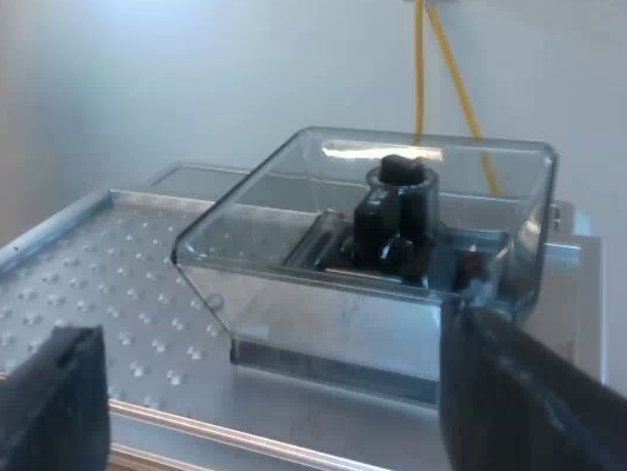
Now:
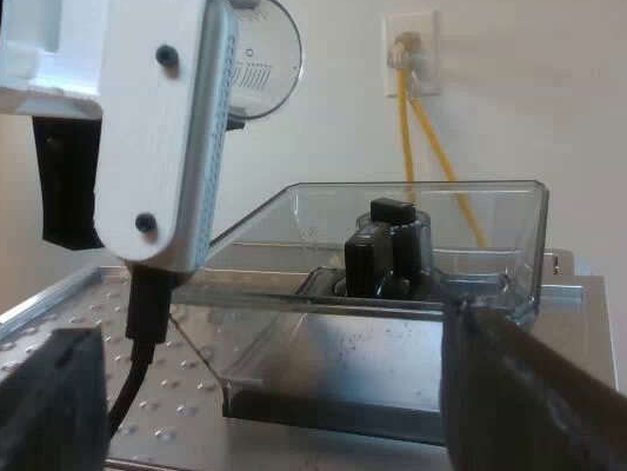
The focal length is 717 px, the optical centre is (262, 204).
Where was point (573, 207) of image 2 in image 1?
[581, 126]
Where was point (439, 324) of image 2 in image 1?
[437, 310]
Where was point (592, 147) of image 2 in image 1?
[607, 66]
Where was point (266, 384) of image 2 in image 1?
[270, 338]
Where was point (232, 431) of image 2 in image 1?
[238, 378]
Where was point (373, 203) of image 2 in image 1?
[383, 160]
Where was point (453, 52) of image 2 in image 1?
out of view
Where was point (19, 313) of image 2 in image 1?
[34, 238]
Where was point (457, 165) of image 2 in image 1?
[468, 78]
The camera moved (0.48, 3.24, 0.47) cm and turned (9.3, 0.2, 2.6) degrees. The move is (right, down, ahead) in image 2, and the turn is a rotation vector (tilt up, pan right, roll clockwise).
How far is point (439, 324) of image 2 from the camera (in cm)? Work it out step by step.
Same point in image 1: (437, 310)
Lens distortion: small
Corrected for the turn = (437, 310) rotated by (-9.3, -0.2, -2.6) degrees = (448, 424)
Shift in y = 424 - 324 = 100 px
Pixels from centre = 424 - 204 = 220 px
Depth = (focal length × move down - pixels from centre × move ahead) / shift = (717 × 3.24 - 220 × 0.47) / 100 = (2323.08 - 103.4) / 100 = 2219.68 / 100 = 22.2 cm
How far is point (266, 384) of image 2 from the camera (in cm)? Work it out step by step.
Same point in image 1: (270, 338)
Lens distortion: small
Corrected for the turn = (270, 338) rotated by (-9.3, -0.2, -2.6) degrees = (277, 463)
Shift in y = 463 - 384 = 79 px
Pixels from centre = 463 - 204 = 259 px
Depth = (focal length × move down - pixels from centre × move ahead) / shift = (717 × 3.24 - 259 × 0.47) / 79 = (2323.08 - 121.73) / 79 = 2201.35 / 79 = 27.9 cm
